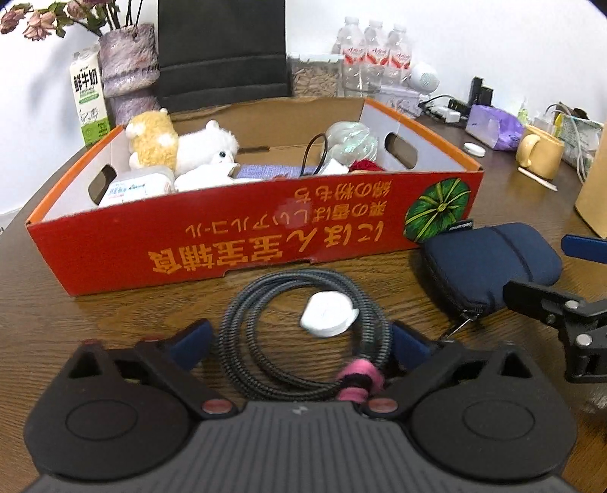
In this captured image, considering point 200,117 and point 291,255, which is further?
point 200,117

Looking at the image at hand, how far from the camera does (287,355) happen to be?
0.148 metres

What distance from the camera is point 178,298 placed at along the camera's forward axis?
0.175 meters

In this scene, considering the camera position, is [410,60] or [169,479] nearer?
[169,479]

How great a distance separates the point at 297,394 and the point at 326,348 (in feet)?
0.122

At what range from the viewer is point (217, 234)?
0.523 ft

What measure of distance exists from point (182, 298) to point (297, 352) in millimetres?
84

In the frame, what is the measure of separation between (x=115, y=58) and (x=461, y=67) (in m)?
0.859

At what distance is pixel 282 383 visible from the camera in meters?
0.133

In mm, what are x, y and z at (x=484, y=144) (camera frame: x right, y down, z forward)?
(378, -226, 464)

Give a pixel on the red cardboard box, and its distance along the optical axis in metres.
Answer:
(227,242), 0.166 metres

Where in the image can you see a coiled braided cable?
(303, 334)

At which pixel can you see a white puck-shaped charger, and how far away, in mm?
[327,314], 154 mm

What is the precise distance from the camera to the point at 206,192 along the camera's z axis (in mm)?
139

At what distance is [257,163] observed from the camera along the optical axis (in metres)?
0.325

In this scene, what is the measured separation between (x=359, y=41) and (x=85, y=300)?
2.257ft

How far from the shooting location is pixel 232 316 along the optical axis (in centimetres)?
15.8

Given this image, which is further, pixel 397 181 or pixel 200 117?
pixel 200 117

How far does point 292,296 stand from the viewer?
17.9cm

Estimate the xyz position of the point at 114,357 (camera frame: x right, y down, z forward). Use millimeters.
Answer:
(-66, 36, 79)
